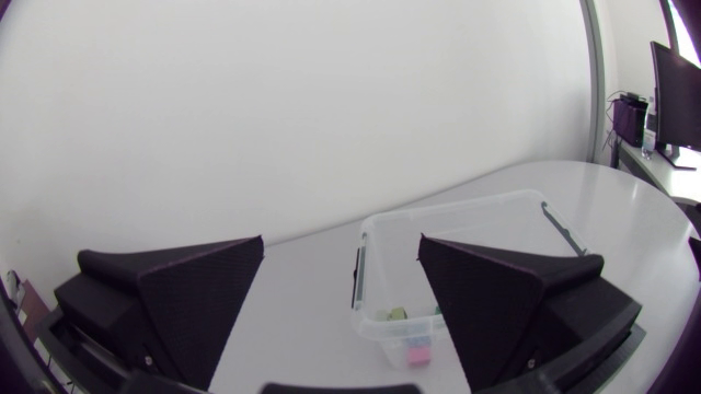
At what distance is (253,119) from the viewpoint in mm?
527

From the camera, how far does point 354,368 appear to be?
291mm

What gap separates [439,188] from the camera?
709mm

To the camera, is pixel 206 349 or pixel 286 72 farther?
pixel 286 72

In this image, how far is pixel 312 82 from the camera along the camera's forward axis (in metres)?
0.528

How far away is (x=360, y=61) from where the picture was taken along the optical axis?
21.03 inches

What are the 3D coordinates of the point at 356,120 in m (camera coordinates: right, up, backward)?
(0.039, 0.138, -0.582)

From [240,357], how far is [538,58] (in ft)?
4.067

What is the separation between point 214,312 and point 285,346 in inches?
14.88

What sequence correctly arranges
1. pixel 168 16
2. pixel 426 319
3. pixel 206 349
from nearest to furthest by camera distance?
1. pixel 206 349
2. pixel 426 319
3. pixel 168 16

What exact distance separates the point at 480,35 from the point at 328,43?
1.523ft

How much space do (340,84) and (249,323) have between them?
1.792 feet

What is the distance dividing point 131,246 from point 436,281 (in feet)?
2.778

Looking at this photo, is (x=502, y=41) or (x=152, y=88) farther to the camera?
(x=502, y=41)

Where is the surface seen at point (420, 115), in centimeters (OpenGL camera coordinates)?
(20.9, 16.5, -61.3)

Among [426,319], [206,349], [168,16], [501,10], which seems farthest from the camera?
[501,10]

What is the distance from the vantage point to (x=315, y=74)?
524 millimetres

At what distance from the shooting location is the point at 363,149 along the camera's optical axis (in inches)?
24.08

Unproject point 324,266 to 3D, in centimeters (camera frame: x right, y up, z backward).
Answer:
(-3.4, -19.4, -52.4)

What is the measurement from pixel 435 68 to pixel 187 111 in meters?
0.625

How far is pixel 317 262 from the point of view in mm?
543

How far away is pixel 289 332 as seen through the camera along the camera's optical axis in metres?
0.374
